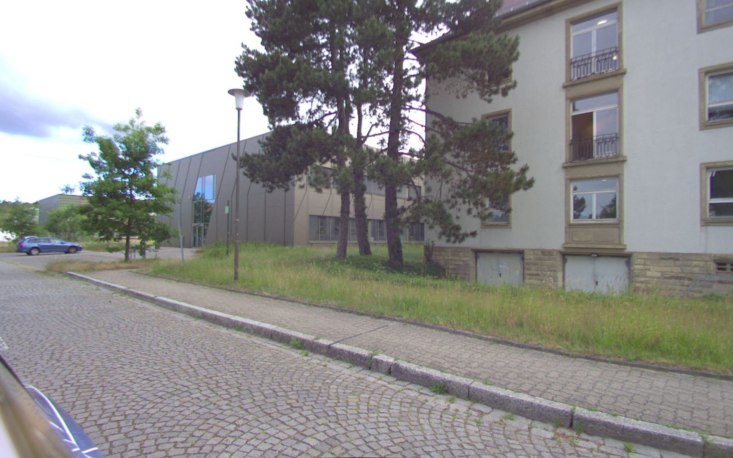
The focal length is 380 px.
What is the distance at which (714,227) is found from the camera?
13.6 meters

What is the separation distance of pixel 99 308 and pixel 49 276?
31.7ft

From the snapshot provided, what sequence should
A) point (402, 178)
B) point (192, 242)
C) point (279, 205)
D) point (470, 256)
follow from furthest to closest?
point (192, 242) → point (279, 205) → point (470, 256) → point (402, 178)

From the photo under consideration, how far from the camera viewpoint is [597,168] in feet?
52.6

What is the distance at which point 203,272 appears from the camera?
41.0 feet

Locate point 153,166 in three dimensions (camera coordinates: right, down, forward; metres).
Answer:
(-10.74, -3.08, 19.77)

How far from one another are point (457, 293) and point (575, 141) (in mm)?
13962

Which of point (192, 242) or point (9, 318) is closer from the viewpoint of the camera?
point (9, 318)

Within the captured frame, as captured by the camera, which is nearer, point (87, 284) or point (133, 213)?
point (87, 284)

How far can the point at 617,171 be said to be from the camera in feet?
51.1

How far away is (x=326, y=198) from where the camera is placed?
106 ft

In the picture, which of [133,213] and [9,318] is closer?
[9,318]

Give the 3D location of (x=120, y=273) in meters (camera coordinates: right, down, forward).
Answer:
(-9.42, 1.76, 14.89)

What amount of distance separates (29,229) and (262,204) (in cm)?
2838

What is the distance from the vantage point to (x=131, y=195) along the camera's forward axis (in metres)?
18.4

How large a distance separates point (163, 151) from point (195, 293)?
38.6 ft

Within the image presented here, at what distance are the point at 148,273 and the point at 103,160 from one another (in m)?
8.36

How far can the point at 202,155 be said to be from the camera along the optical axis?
39983mm

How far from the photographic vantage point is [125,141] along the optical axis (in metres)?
18.4

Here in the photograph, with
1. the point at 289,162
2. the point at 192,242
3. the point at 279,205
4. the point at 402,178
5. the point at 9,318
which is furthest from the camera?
the point at 192,242

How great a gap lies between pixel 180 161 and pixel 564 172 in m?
40.1

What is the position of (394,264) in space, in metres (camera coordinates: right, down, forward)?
(1.61, 1.73, 18.47)

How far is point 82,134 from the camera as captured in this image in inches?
721
